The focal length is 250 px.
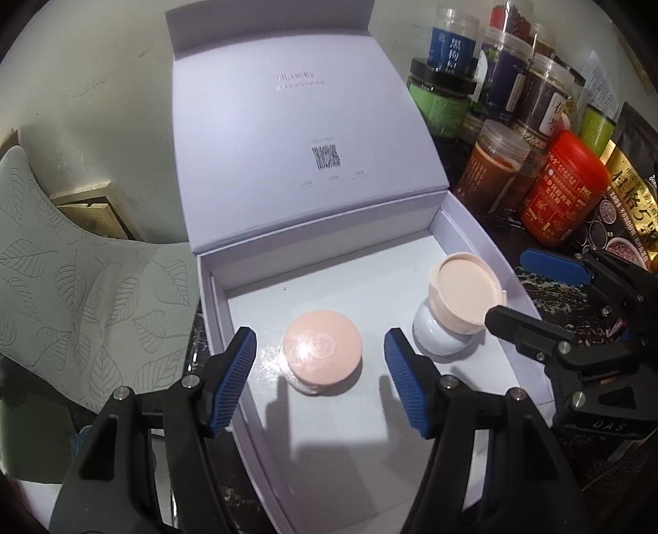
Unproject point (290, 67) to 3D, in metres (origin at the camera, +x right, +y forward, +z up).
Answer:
(-0.028, 0.181, 0.181)

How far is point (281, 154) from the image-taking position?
0.176 m

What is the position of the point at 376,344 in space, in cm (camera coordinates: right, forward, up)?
(4.3, 19.0, -6.5)

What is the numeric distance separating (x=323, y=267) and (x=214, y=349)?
0.123 m

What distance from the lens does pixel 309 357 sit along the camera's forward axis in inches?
5.94

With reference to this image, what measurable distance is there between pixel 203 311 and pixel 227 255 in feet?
0.159

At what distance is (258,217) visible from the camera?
17.1 centimetres

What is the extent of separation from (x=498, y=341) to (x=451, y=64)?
1.077 feet

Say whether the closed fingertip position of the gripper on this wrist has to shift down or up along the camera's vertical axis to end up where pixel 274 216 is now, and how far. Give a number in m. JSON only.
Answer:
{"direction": "up", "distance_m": 0.068}

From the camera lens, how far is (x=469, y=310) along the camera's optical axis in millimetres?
142

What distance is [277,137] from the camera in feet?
0.578

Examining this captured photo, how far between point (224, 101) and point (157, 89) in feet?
0.948

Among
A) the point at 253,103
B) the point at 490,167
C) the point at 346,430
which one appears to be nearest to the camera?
the point at 346,430

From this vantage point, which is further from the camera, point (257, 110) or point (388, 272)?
point (388, 272)

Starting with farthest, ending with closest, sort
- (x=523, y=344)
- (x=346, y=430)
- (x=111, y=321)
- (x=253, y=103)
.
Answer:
(x=111, y=321)
(x=253, y=103)
(x=346, y=430)
(x=523, y=344)

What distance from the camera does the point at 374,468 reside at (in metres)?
0.135

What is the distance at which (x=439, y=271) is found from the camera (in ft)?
0.531

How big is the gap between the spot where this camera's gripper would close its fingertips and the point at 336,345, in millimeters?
32

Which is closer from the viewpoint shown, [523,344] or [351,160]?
[523,344]

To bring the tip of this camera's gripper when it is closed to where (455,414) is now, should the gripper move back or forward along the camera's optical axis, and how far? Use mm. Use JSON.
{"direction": "back", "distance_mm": 72}

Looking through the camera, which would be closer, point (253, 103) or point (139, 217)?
point (253, 103)

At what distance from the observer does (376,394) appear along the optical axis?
168 millimetres

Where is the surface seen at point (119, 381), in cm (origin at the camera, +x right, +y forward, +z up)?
(-44.6, 37.8, -26.2)

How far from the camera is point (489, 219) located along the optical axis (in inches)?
10.61

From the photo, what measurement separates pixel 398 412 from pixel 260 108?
26.2 cm

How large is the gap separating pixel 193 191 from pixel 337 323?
0.139 m

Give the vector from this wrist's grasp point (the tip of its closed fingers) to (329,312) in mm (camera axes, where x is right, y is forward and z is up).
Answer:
(6, 37, 2)
